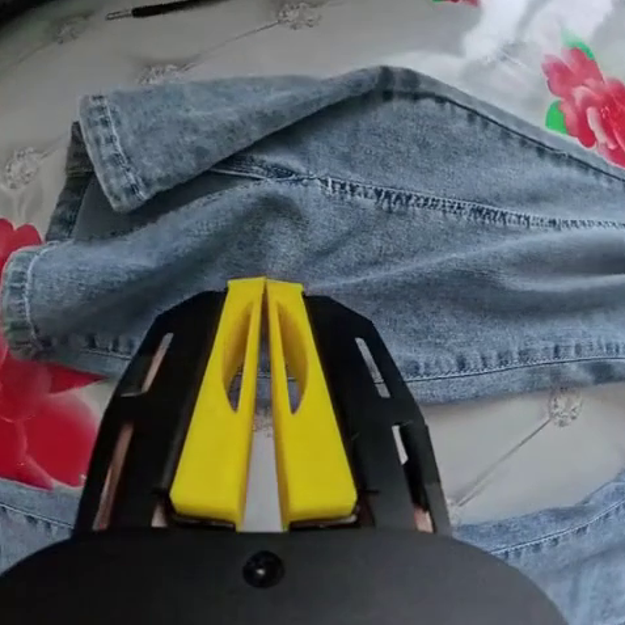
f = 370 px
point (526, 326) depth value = 24 centimeters
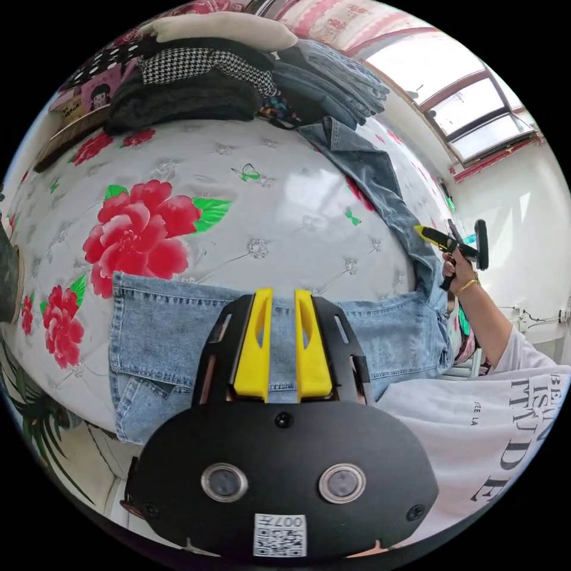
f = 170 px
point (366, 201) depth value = 44 centimeters
